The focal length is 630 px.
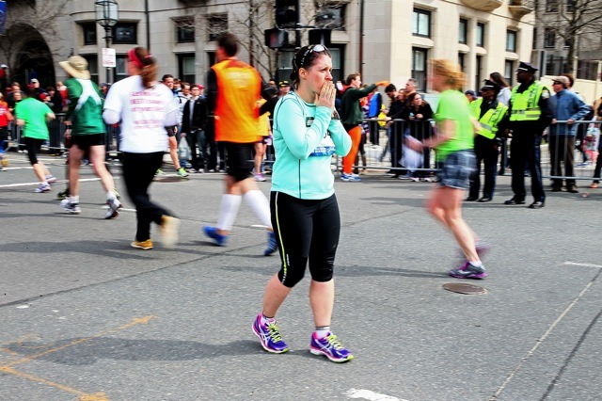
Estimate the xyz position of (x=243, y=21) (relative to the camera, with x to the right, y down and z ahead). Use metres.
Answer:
(-2.39, -7.39, 26.19)

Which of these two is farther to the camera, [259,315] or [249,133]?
[249,133]

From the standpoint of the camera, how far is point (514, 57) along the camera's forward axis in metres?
35.2

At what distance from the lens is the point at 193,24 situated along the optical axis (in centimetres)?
2908

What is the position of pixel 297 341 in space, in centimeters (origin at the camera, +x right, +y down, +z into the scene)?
(-2, 90, 408)

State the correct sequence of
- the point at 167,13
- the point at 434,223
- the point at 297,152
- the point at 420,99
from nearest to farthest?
the point at 297,152 < the point at 434,223 < the point at 420,99 < the point at 167,13

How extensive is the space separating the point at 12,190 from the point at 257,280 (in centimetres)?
728

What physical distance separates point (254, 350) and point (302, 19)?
21756 millimetres

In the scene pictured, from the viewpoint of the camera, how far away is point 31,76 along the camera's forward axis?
34.8 metres

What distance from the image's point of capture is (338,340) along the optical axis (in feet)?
12.9

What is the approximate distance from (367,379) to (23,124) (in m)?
9.08

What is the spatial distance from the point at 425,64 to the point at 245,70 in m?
23.5

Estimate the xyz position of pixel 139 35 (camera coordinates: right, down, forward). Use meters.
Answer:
(-7.78, -7.96, 30.62)

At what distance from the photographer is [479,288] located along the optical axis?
5.26 metres

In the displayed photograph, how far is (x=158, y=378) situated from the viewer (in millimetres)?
3504

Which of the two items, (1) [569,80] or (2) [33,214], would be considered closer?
(2) [33,214]

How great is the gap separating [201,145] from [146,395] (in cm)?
1160

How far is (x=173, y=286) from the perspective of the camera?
5.23 meters

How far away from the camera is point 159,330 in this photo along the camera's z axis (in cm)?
423

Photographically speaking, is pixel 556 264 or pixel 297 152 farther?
pixel 556 264

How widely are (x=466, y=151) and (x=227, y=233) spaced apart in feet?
8.60

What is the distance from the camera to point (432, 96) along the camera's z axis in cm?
2259

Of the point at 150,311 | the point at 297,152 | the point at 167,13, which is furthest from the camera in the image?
the point at 167,13
